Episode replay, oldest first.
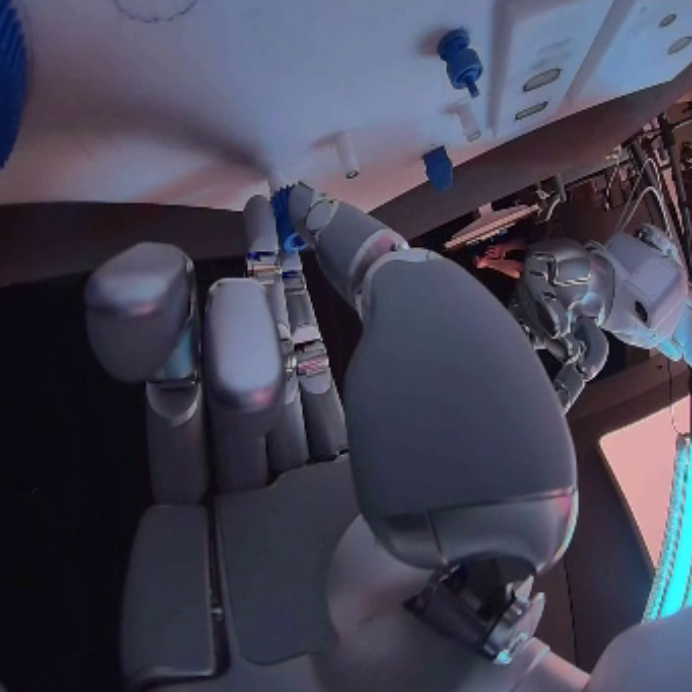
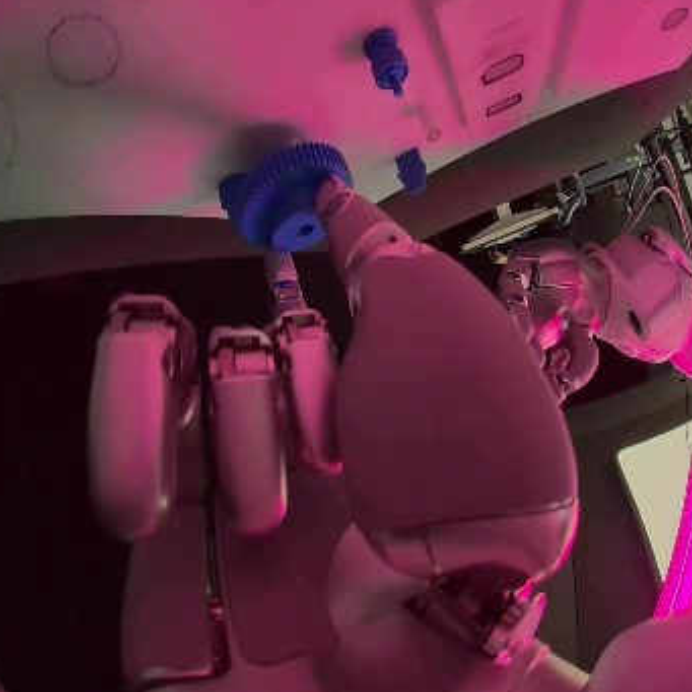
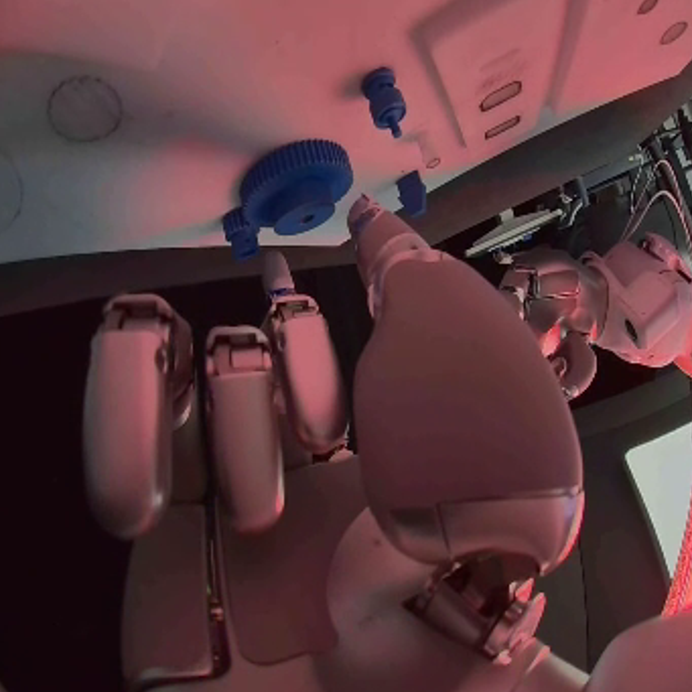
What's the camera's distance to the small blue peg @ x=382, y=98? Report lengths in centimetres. 8cm
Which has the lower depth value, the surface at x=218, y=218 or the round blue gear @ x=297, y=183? the round blue gear @ x=297, y=183
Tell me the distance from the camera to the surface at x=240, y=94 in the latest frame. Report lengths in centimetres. 7cm
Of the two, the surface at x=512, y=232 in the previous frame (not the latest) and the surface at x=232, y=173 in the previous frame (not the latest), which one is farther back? the surface at x=512, y=232 in the previous frame (not the latest)
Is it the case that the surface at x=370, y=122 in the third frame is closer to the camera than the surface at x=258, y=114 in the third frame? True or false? false
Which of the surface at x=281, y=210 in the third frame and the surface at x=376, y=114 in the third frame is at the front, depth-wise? the surface at x=376, y=114 in the third frame
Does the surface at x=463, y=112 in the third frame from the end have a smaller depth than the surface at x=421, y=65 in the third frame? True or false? false
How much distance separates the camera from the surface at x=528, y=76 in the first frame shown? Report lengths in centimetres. 9cm
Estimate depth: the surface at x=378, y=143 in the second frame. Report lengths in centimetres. 15cm
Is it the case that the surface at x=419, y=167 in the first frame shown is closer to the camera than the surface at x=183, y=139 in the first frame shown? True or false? false
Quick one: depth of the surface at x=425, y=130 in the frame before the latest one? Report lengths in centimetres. 13cm
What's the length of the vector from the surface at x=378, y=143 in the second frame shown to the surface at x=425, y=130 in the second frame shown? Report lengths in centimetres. 4cm
